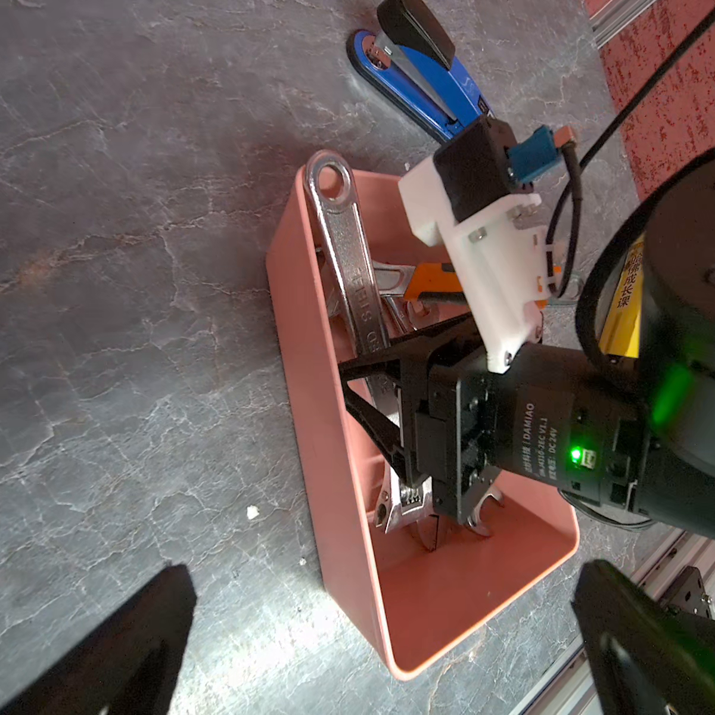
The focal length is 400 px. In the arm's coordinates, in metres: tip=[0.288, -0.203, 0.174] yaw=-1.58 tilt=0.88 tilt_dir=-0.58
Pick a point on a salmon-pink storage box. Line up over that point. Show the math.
Salmon-pink storage box: pixel (415, 597)
Going straight down, the gripper lands at: (227, 510)
Gap right in the picture ≈ 0.100 m
Gap up in the picture ≈ -0.047 m
Picture right, in the arm's axes = (cos(yaw), sin(yaw)) = (cos(-1.58), sin(-1.58)) = (-0.009, -1.000)
Picture up, in the arm's axes = (-sin(yaw), cos(yaw)) = (1.000, -0.009)
Move = gap right × picture right + gap up × picture up = 0.100 × (-0.009, -1.000) + (-0.047) × (1.000, -0.009) = (-0.048, -0.100) m
Target = tip + move = (0.288, -0.203) + (-0.048, -0.100) = (0.240, -0.303) m
Length of the move = √((-0.048)² + (-0.100)²) = 0.111 m
Lined up to begin with (within 0.02 m)? 0.111 ≥ 0.02, so no
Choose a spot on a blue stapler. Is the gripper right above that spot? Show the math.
Blue stapler: pixel (403, 58)
Going straight down, the gripper lands at: (227, 510)
Gap right in the picture ≈ 0.102 m
Gap up in the picture ≈ 0.328 m
Picture right, in the arm's axes = (cos(yaw), sin(yaw)) = (cos(-1.58), sin(-1.58)) = (-0.009, -1.000)
Picture up, in the arm's axes = (-sin(yaw), cos(yaw)) = (1.000, -0.009)
Move = gap right × picture right + gap up × picture up = 0.102 × (-0.009, -1.000) + 0.328 × (1.000, -0.009) = (0.327, -0.105) m
Target = tip + move = (0.288, -0.203) + (0.327, -0.105) = (0.615, -0.308) m
Length of the move = √(0.327² + (-0.105)²) = 0.343 m
Lined up (within 0.02 m)? 0.343 ≥ 0.02, so no
